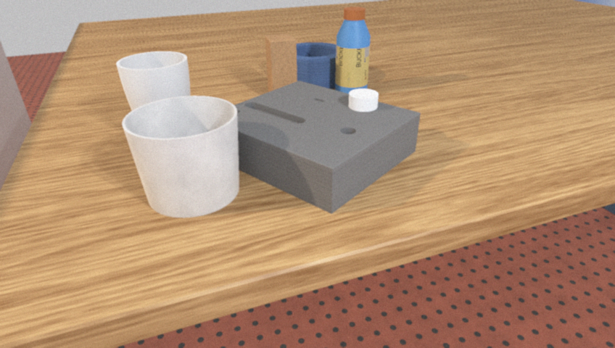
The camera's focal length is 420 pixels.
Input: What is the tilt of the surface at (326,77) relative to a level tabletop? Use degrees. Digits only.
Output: 90
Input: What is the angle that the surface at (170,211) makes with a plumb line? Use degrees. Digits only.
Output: 4
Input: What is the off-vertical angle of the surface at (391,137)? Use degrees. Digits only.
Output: 0
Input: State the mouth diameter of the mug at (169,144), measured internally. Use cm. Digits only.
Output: 9
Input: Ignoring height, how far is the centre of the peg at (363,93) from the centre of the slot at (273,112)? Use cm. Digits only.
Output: 10
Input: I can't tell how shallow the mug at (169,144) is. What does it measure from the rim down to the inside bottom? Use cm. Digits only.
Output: 8
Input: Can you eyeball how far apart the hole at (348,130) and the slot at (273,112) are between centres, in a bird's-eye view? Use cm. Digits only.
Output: 9
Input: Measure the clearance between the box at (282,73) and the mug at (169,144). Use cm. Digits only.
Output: 19
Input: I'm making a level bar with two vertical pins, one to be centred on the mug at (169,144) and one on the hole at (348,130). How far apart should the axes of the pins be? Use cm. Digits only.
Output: 15
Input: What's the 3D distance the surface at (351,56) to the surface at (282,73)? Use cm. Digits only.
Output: 10
